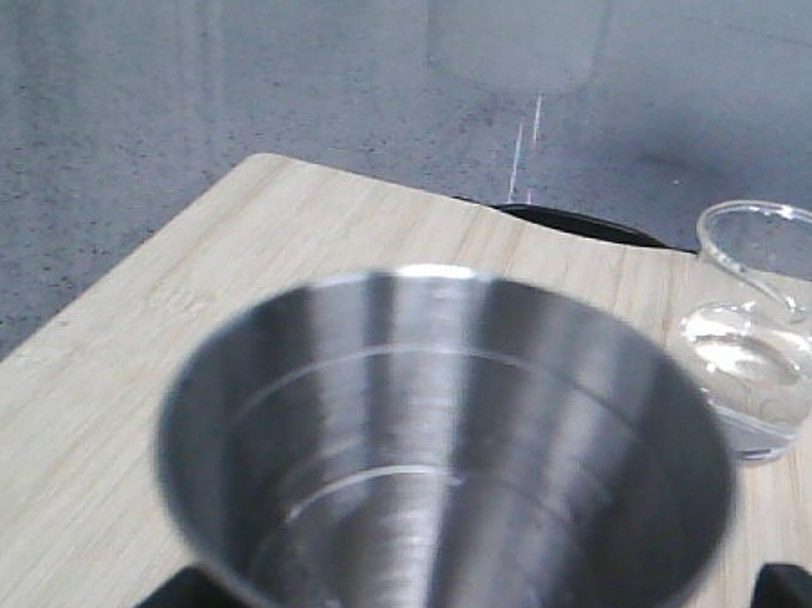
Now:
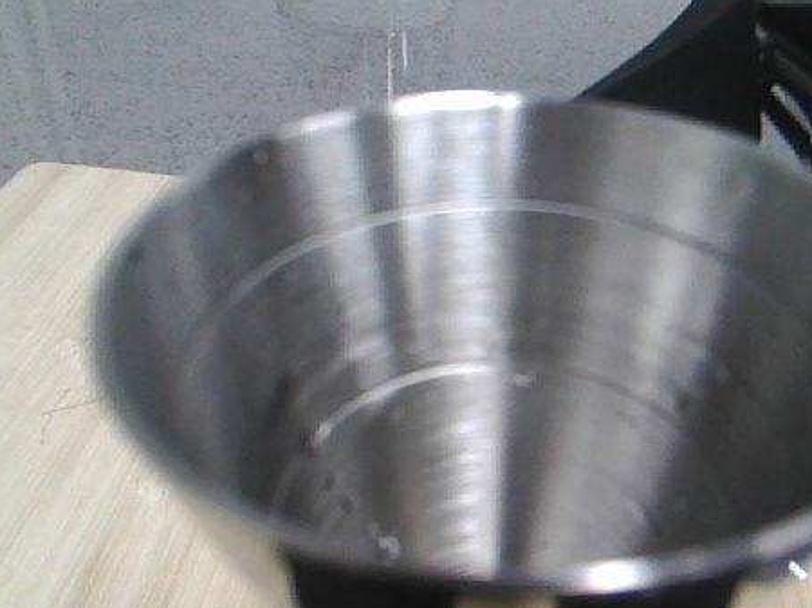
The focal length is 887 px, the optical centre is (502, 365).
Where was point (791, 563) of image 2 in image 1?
on the gripper
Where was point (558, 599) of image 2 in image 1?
on the gripper
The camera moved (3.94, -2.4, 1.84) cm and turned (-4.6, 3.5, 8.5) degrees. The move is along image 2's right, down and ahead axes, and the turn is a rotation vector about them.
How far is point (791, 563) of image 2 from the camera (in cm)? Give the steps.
Match in image 1: it moves with the camera, so can't triangulate
Estimated depth: about 5.8 cm
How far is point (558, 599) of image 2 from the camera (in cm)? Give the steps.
Match in image 1: it moves with the camera, so can't triangulate
Estimated depth: about 4.8 cm
